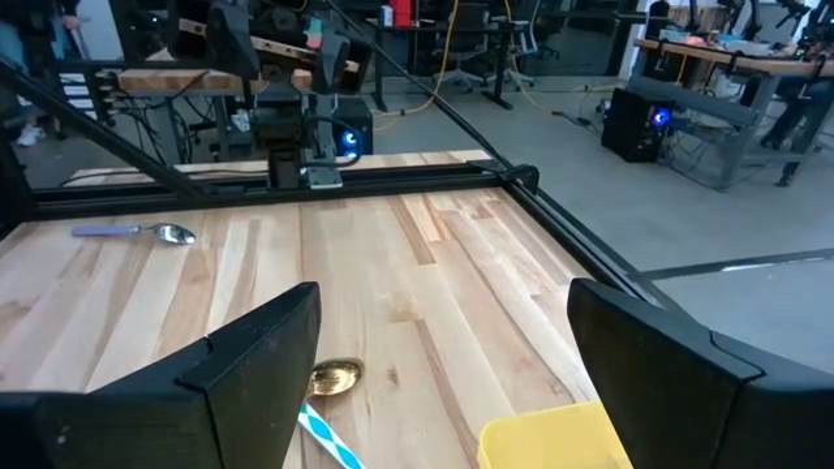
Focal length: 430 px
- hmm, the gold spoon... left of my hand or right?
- left
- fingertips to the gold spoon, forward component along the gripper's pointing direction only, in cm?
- about 21.8 centimeters
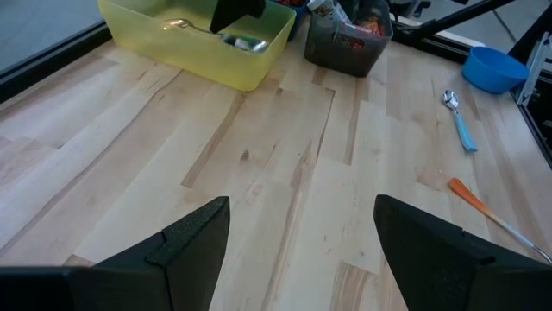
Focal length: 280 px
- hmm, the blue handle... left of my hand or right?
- right
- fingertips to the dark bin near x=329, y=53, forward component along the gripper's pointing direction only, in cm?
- about 42.0 centimeters
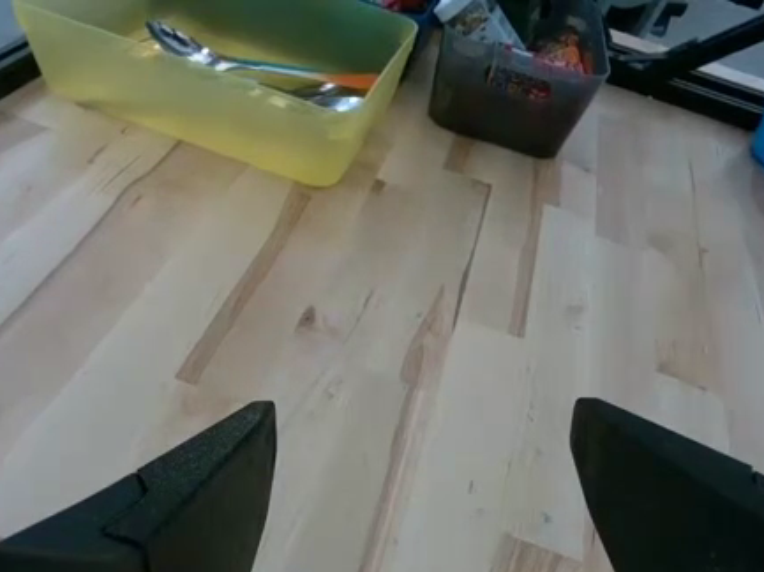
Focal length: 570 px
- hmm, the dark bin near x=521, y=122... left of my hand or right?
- right
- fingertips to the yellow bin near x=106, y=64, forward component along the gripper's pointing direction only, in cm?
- about 32.5 centimeters
